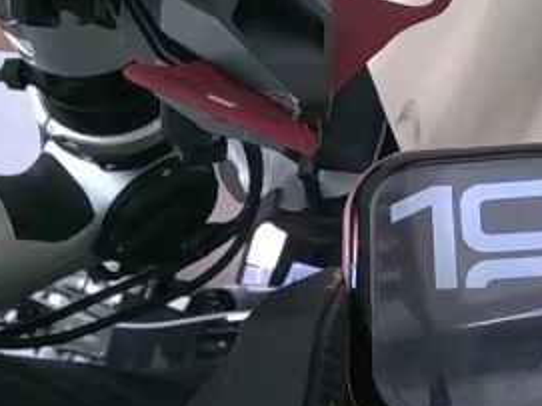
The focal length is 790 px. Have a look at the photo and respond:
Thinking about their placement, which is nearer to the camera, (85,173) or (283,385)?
(283,385)

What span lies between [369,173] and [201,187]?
0.28m

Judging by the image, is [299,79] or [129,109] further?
[129,109]

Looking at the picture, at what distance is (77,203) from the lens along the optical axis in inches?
14.36

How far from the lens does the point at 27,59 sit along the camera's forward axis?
0.32 metres

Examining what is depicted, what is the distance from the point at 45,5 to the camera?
0.16 metres

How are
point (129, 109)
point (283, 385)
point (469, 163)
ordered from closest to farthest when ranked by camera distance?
point (283, 385) → point (469, 163) → point (129, 109)

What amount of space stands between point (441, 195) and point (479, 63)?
9.48 inches

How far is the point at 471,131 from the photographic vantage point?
0.32 metres

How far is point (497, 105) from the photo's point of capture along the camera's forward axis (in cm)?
29.7

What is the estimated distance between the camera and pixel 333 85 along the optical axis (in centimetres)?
12.2

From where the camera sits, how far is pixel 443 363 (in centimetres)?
8.8

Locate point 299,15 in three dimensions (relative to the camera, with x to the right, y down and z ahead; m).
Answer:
(0.005, -0.028, 0.119)

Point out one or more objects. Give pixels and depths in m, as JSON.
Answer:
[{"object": "dark red strap", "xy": [365, 21], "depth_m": 0.137}, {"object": "watch", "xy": [495, 299], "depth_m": 0.090}]

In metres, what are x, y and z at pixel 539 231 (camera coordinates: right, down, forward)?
(0.033, 0.003, 0.093)

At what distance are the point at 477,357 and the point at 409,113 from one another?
32.4 centimetres

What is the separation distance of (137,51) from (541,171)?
8.5 centimetres

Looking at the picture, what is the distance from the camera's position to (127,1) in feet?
0.50
